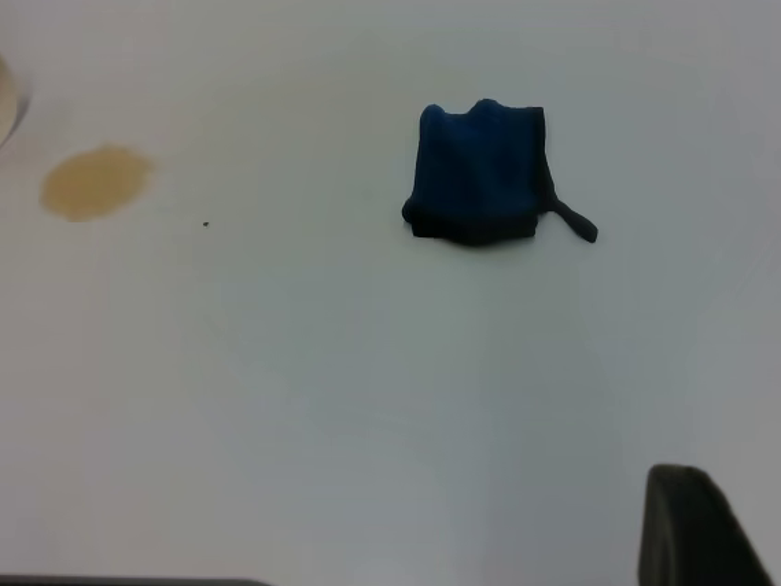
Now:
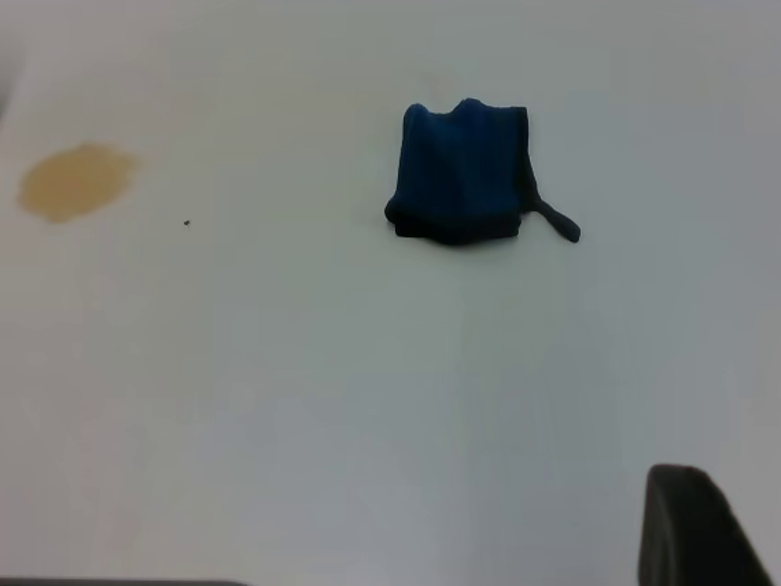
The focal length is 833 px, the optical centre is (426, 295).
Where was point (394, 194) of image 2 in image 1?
[411, 194]
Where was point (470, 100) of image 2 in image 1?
[486, 101]
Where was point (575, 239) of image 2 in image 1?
[592, 239]
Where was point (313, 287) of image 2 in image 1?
[331, 287]
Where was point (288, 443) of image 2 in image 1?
[307, 442]
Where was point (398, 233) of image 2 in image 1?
[415, 234]
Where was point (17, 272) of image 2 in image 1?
[38, 272]
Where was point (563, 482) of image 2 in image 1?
[581, 482]
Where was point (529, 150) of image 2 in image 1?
[546, 150]
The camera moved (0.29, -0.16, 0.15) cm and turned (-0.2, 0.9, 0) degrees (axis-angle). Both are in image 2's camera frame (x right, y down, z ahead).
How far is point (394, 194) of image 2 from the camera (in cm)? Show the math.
Same point in image 1: (411, 194)
Lens distortion: small
With the camera's turn undone = (411, 194) rotated by (0.2, -0.9, 0) degrees = (398, 191)
Parallax in x = 398 - 394 = 4 px, too small to triangulate
Depth ≈ 60.1 cm
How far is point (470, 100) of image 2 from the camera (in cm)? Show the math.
Same point in image 1: (486, 101)
Lens distortion: small
With the camera's turn undone = (486, 101) rotated by (0.2, -0.9, 0) degrees = (473, 98)
Parallax in x = 473 - 470 = 3 px, too small to triangulate
Depth ≈ 63.5 cm
